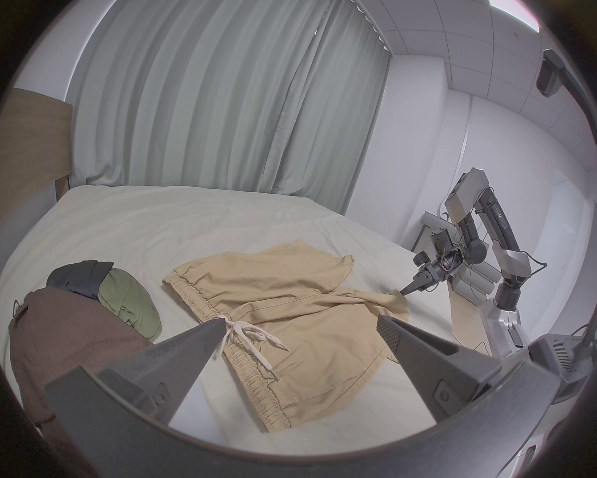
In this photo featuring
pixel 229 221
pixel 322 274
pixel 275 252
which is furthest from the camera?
pixel 229 221

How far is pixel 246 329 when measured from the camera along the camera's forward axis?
0.223m

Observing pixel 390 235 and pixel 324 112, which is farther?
pixel 390 235

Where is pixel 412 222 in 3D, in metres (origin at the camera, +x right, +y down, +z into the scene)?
(1.610, -0.232, 1.976)

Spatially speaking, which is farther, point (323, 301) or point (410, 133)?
point (410, 133)

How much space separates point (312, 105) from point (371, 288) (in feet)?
4.952

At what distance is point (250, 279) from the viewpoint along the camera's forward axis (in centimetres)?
29.3

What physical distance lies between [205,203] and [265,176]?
695 mm

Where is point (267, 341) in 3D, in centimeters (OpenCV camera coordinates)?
(-4.8, 15.7, 22.2)

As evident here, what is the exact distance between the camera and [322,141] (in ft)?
4.780

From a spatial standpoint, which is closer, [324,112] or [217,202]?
[217,202]

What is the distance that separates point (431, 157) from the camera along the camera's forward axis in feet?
5.199

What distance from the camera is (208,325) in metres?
0.075

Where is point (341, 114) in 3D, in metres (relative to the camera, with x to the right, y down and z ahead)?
(0.462, -1.324, 1.422)

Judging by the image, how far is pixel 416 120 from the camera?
4.917ft

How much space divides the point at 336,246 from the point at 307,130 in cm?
118.5

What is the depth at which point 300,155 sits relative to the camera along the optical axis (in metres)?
1.389

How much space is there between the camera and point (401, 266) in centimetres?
68.0

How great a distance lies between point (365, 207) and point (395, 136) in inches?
41.95

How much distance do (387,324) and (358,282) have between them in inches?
16.44

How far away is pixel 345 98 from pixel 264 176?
48.98 inches

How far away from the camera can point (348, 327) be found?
29.8 cm

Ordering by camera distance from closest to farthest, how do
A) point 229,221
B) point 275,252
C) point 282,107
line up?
point 275,252, point 229,221, point 282,107
